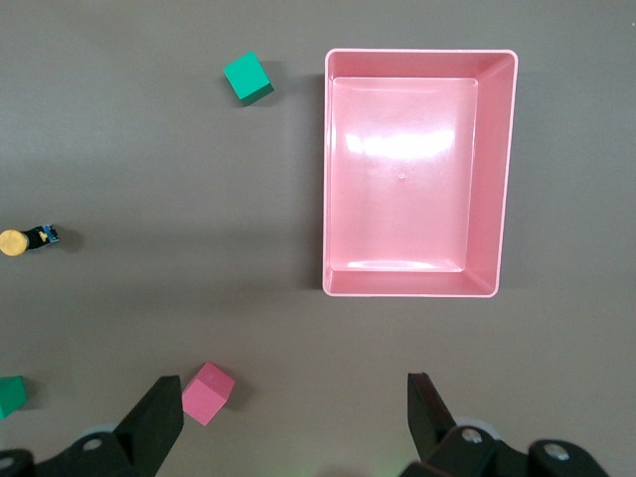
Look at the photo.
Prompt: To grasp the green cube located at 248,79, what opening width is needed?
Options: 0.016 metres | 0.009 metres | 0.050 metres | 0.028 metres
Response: 0.050 metres

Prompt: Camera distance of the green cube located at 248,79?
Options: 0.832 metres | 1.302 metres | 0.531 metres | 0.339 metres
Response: 0.531 metres

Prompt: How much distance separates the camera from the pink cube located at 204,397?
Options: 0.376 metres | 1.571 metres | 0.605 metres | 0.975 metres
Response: 0.605 metres

